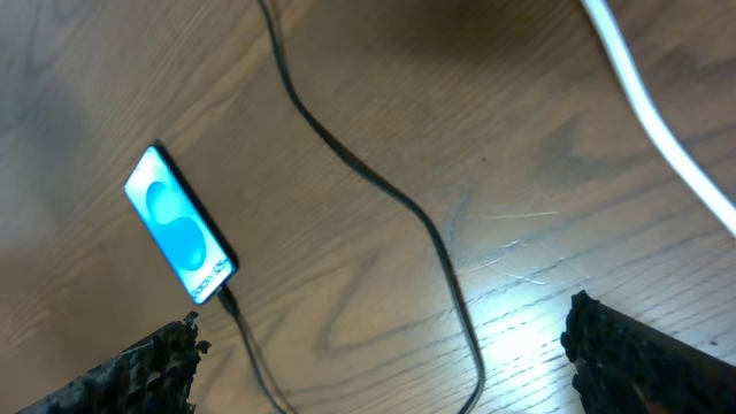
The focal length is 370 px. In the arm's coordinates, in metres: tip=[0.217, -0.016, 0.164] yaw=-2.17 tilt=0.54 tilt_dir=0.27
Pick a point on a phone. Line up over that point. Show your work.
Phone: at (188, 236)
Spot straight below the gripper: (475, 235)
Error right in the image: about -0.272 m
Error up in the image: about -0.020 m
Image right, in the arm's axes = (cos(yaw), sin(yaw)) = (cos(-2.17), sin(-2.17)) = (-0.564, -0.826)
Image up, in the arm's axes = (-sin(yaw), cos(yaw)) = (0.826, -0.564)
Move = error right * image right + error up * image up = -0.272 * (-0.564, -0.826) + (-0.020) * (0.826, -0.564) = (0.137, 0.236) m
Goal = tip + move = (0.217, -0.016) + (0.137, 0.236) = (0.354, 0.220) m
Length of the move = sqrt(0.137^2 + 0.236^2) = 0.273 m
Lined up before the move (within 0.02 m)? 0.273 >= 0.02, so no
